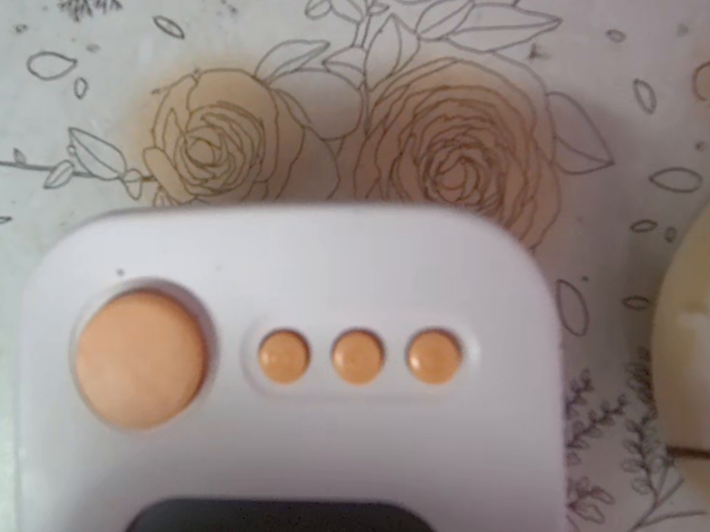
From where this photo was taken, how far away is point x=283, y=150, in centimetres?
10.8 centimetres.
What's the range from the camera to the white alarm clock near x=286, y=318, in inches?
2.6 inches.
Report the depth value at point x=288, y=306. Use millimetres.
66 millimetres.
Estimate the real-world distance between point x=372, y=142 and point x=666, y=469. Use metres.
0.077 metres.
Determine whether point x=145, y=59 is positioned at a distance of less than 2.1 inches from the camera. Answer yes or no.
No.
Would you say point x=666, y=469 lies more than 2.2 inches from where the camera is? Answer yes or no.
Yes.
